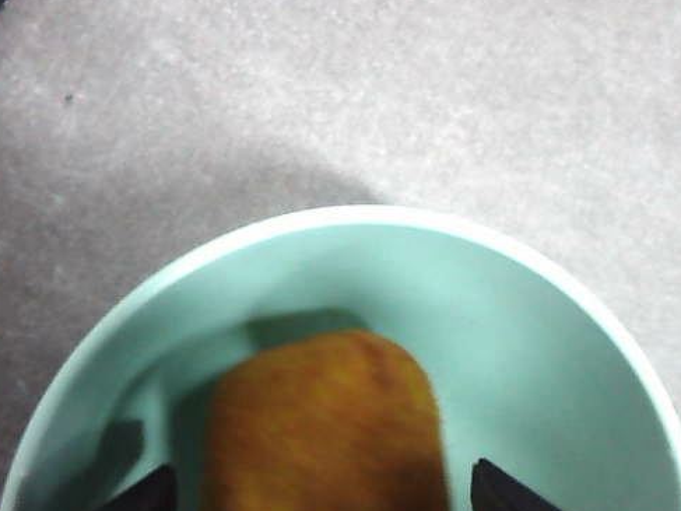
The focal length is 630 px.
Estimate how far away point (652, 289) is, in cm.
17.7
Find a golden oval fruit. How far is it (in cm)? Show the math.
Location: (327, 500)
Edge pixels: (202, 496), (449, 496)
Span in the image = 449 − 202 = 247 px
Actual span ≈ 4.8 cm
Depth = focal length × actual span ÷ span in the image = 630 × 4.8 ÷ 247 = 12.2 cm
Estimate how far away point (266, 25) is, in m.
0.163
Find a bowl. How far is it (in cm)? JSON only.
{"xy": [540, 357], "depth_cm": 13.2}
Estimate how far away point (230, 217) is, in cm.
16.0
